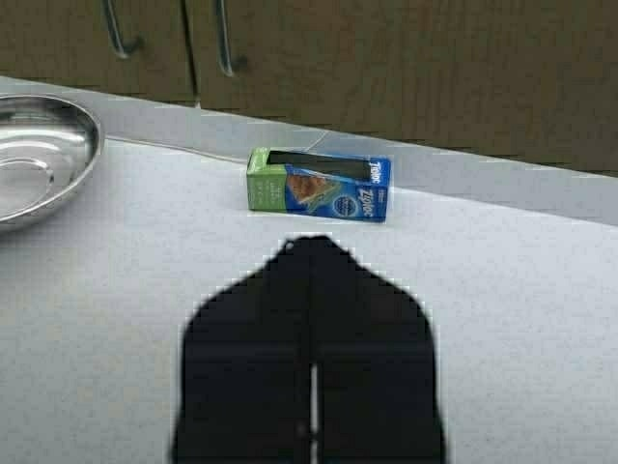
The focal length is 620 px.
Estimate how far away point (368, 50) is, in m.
0.36
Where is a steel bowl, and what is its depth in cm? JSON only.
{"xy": [52, 137], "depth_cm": 82.9}
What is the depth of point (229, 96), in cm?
41.0
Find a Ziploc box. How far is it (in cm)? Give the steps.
Pixel: (299, 183)
Edges: (247, 178), (387, 190)
Span in the image = √((387 - 247)² + (190 - 178)²) = 141 px
Actual span ≈ 16.7 cm
Distance = focal length × actual span / span in the image = 620 × 16.7 / 141 = 73.4 cm
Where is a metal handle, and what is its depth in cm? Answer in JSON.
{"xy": [123, 50], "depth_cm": 39.5}
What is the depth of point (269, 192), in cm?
75.1
